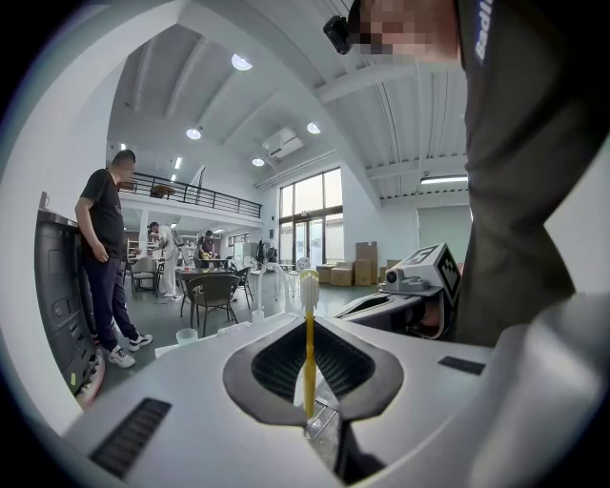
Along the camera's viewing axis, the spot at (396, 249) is 3847 millimeters out.
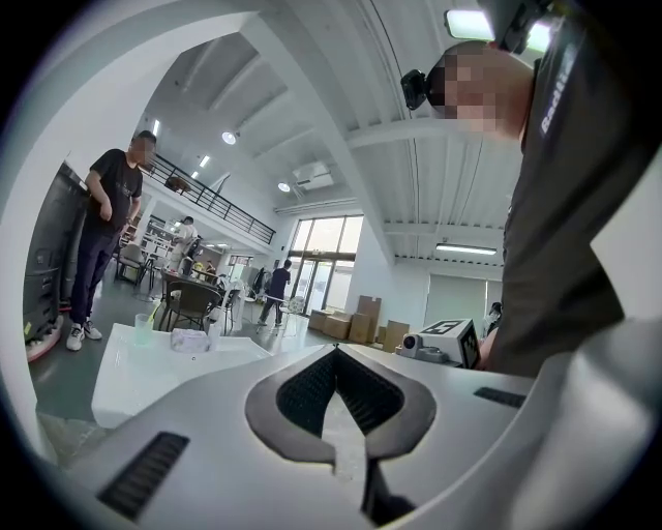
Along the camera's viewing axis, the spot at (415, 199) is 2072 millimeters out.
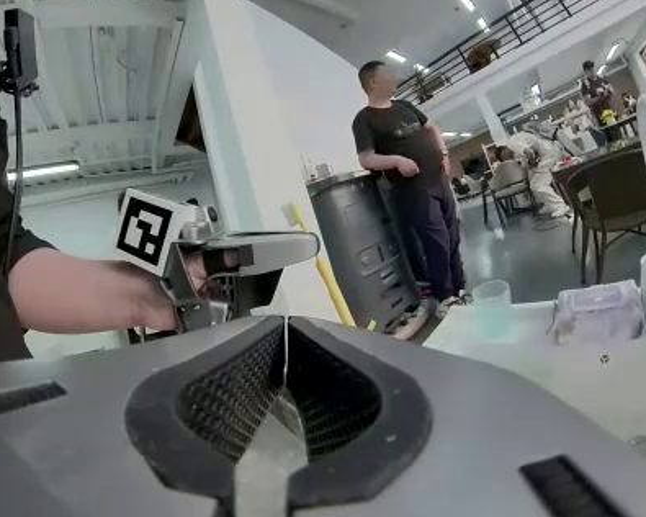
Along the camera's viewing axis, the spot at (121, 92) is 1557 millimeters out.
